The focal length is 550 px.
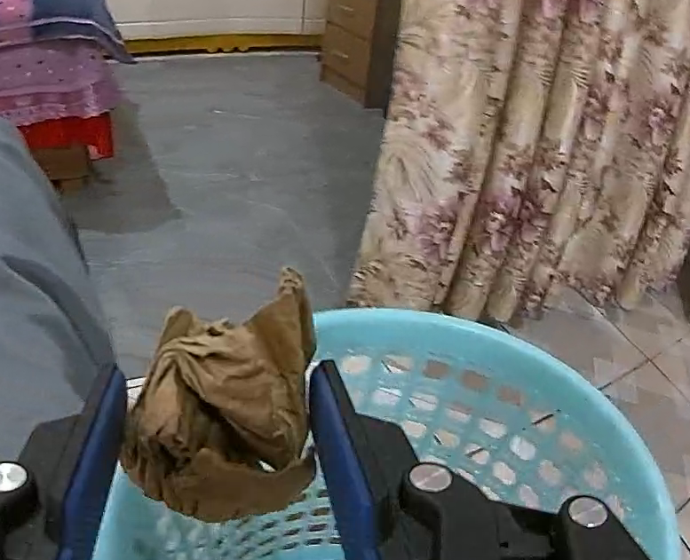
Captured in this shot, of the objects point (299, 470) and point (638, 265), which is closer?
point (299, 470)

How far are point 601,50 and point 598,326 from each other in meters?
0.641

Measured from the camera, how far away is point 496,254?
3.002 feet

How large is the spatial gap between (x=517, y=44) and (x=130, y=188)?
1.031 m

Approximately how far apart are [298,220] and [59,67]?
26.59 inches

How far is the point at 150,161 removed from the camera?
147.2cm

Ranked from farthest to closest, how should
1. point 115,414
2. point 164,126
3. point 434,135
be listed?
point 164,126 > point 434,135 > point 115,414

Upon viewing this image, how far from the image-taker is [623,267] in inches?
42.03

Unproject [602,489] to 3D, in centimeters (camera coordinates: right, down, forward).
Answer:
(13.9, 10.8, 24.8)

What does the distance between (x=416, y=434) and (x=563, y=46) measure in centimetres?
66.3

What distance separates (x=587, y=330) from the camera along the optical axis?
115.0 cm

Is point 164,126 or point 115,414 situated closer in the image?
point 115,414

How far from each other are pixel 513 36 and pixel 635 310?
0.847 meters

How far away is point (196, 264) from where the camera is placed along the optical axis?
113.2cm

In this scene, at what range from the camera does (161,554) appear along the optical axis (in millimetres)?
217

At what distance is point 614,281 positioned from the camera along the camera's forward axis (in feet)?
3.558

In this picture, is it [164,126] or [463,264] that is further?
[164,126]

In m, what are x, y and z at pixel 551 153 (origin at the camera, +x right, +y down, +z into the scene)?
(0.342, -0.192, 0.830)

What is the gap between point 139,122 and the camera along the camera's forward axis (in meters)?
1.696

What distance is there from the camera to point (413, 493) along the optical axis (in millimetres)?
78

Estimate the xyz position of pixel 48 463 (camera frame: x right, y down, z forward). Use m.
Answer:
(-0.045, 0.031, 0.074)

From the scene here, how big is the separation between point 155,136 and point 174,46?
105.2 centimetres

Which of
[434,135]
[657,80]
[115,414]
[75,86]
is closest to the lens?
[115,414]
